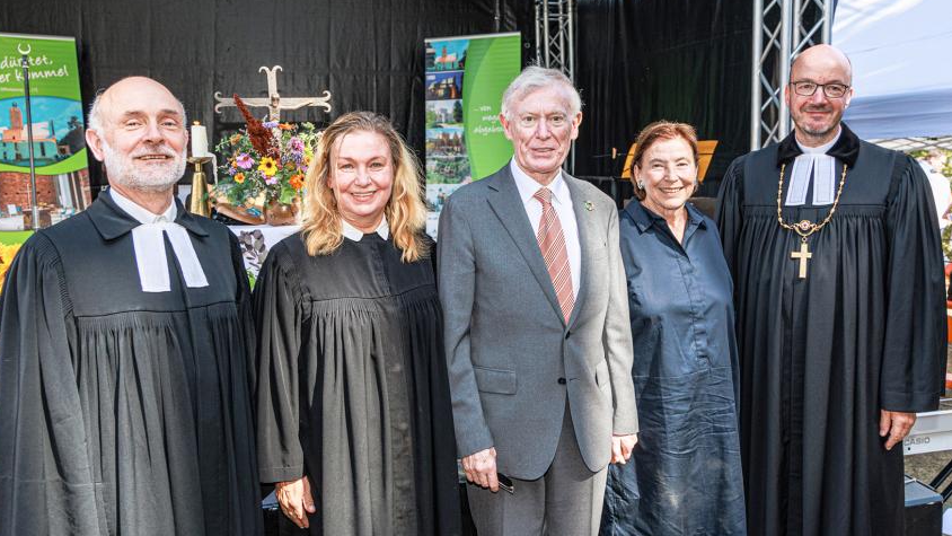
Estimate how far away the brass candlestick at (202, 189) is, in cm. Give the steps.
Endpoints: (201, 156), (199, 215)
Real span: about 32.5 cm
Apparent span = sqrt((201 - 199)^2 + (215 - 156)^2) = 59 px
Focal length: about 680 px
Distance = focal length * real span / apparent span = 680 * 32.5 / 59 = 374.6 cm
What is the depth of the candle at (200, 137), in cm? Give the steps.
Endpoints: (196, 121), (202, 157)
Real span: about 20.6 cm
Apparent span = sqrt((202 - 196)^2 + (157 - 121)^2) = 36 px
Distance = focal length * real span / apparent span = 680 * 20.6 / 36 = 389.1 cm
